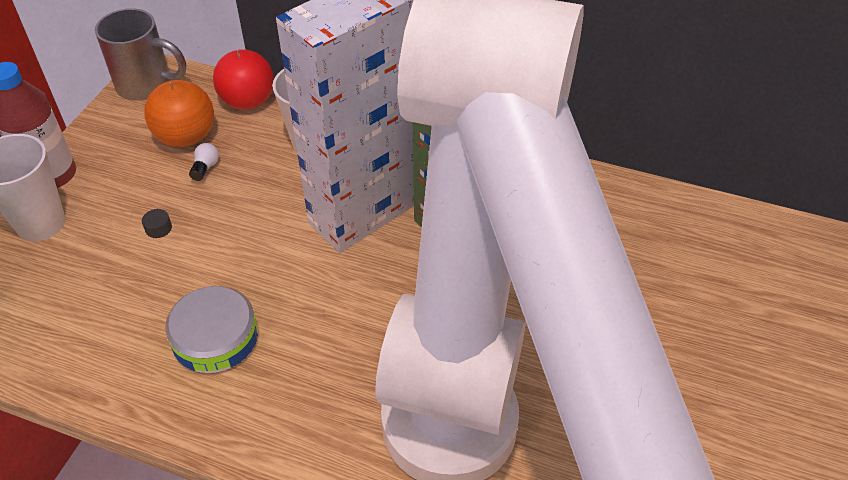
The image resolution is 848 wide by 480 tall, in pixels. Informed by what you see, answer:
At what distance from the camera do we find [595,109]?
4.237ft

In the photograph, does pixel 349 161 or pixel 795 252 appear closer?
pixel 349 161

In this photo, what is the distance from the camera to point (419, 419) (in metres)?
0.74

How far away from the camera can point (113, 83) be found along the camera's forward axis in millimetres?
1089

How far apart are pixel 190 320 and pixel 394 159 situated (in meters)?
0.26

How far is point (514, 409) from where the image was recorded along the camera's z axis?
0.77 meters

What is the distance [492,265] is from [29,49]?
3.086 ft

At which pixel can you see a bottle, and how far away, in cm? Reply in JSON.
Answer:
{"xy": [33, 120], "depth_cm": 91.9}

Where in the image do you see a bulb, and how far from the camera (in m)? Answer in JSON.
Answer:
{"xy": [203, 160], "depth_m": 0.990}

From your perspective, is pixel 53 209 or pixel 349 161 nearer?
pixel 349 161

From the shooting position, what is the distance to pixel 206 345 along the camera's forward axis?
812 millimetres

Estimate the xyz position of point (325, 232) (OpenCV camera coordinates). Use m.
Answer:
(-0.106, -0.008, 0.929)

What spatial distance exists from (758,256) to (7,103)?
811 millimetres

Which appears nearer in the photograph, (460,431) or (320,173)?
(460,431)

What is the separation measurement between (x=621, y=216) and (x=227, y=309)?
0.44 m

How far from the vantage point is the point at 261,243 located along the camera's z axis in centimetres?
93.8

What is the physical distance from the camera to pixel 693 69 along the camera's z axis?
118.2 cm

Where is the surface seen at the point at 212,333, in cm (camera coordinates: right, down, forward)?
(-20.1, 8.9, 82.0)

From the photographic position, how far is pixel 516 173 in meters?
0.52
